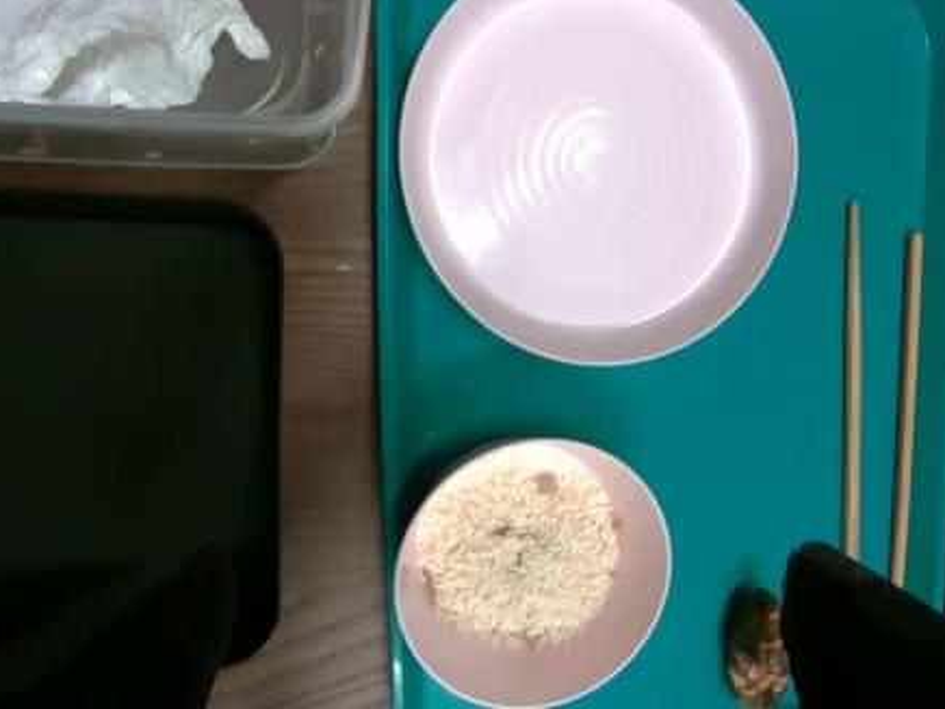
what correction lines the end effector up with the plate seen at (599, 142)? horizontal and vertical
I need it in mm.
41 millimetres to the right, 3 millimetres up
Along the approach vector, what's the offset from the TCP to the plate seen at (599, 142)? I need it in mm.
259 millimetres
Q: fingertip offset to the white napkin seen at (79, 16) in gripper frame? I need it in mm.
157 millimetres to the left, 60 millimetres up, 206 millimetres forward
